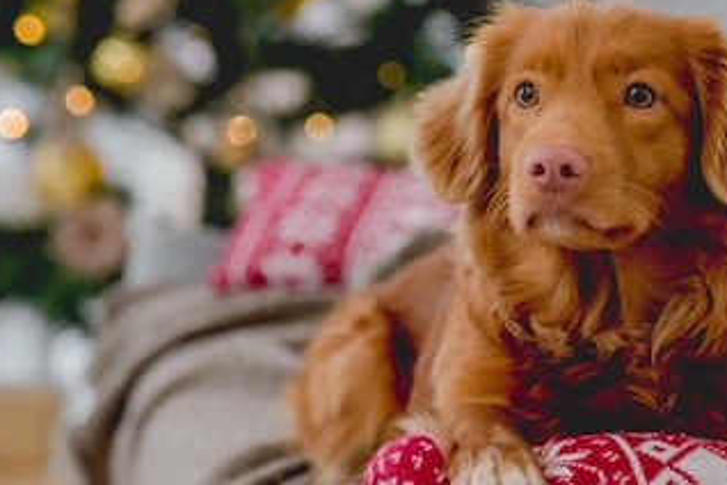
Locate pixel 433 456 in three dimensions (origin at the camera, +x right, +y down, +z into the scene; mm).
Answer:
(56, 172, 1456)

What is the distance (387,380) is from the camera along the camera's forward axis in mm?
2062

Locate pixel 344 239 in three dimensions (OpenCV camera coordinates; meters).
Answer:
(-0.03, -0.01, 3.04)

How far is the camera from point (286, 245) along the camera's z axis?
3059 mm

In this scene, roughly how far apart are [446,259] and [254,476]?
35cm

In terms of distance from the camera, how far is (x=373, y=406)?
6.65 ft

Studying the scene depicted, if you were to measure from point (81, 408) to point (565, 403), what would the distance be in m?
3.73

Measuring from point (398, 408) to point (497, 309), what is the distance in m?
0.43

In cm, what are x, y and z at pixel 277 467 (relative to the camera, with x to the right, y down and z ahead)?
(-10, 26, 210)

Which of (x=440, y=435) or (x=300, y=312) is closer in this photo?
(x=440, y=435)

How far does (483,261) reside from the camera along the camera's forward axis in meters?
1.67

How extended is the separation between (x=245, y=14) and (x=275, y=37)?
0.09 m

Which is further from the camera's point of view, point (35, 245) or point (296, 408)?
point (35, 245)

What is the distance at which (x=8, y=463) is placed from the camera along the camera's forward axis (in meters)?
3.74

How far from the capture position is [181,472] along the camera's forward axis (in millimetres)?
2280

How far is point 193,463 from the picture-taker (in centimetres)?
228

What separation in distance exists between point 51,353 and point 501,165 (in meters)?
2.99

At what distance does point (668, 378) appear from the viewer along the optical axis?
1598 millimetres

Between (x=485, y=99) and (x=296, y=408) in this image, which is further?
(x=296, y=408)

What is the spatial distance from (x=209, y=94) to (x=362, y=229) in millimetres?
1172

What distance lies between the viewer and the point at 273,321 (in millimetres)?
2885

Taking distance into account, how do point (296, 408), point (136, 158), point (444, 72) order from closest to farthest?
point (296, 408), point (444, 72), point (136, 158)

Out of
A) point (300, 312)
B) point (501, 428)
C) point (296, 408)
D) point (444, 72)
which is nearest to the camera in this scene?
point (501, 428)
